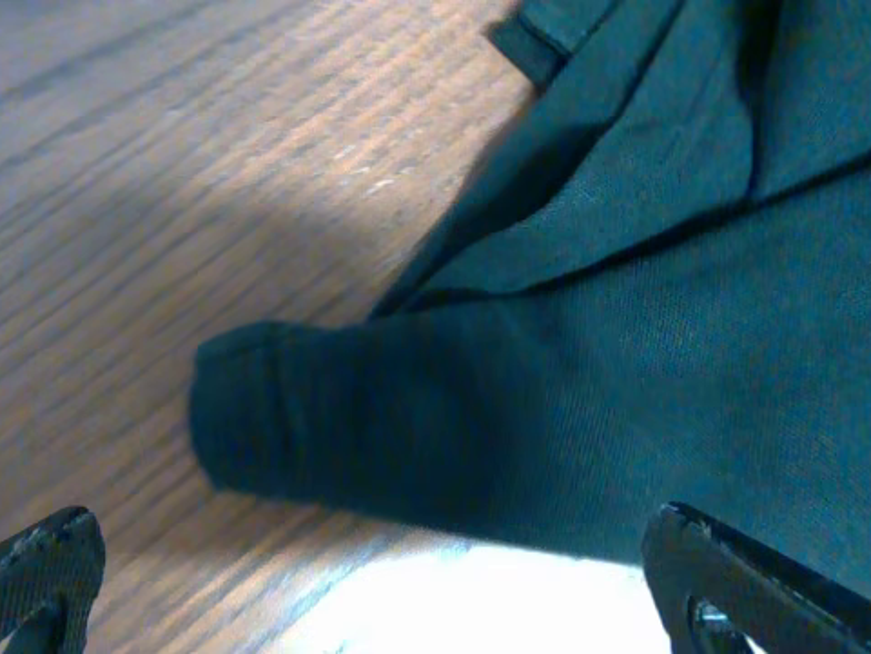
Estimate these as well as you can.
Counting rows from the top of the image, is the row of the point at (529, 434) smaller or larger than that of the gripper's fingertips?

Smaller

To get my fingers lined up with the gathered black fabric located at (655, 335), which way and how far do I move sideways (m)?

0.070 meters right

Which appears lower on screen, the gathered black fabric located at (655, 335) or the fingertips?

The fingertips

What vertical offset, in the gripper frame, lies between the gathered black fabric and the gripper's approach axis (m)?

0.007 meters up

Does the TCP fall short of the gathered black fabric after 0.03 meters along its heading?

Yes

